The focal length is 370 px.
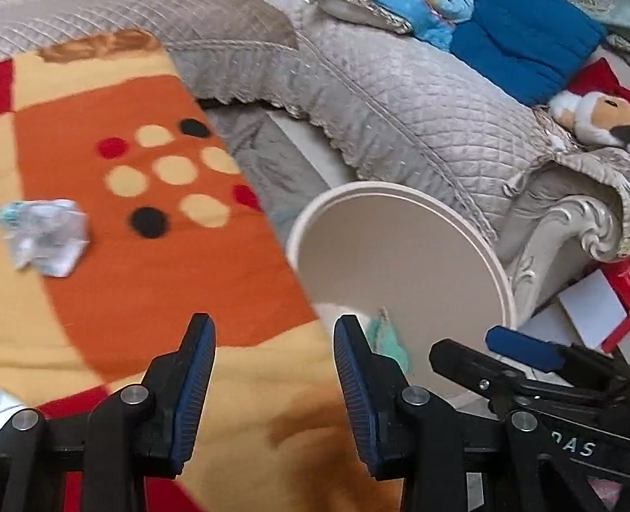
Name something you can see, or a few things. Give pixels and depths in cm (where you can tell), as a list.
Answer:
- crumpled clear wrapper (47, 234)
- plush toy (606, 113)
- blanket (156, 229): 23.9 cm
- quilted sofa (400, 95): 79.0 cm

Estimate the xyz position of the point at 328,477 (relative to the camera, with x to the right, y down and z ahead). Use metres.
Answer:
(0.010, 0.116, 0.173)

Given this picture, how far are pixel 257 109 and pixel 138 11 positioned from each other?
53.2 centimetres

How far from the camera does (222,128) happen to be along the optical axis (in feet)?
3.617

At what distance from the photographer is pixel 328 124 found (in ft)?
3.431

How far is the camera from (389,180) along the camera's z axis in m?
0.879

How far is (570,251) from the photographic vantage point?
0.635m

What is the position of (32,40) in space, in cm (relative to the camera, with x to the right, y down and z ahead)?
(-72.2, -56.0, 64.4)

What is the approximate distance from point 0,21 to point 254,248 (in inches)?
45.29

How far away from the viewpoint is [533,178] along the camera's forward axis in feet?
1.950

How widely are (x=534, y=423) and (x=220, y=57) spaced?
113.2 centimetres

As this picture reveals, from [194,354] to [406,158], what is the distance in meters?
0.793

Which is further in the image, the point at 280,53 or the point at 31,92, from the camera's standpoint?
the point at 280,53

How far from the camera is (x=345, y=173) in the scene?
107.2 centimetres

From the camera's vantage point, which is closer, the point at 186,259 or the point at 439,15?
the point at 186,259

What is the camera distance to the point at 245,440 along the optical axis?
0.175m

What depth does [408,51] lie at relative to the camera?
82.5 centimetres
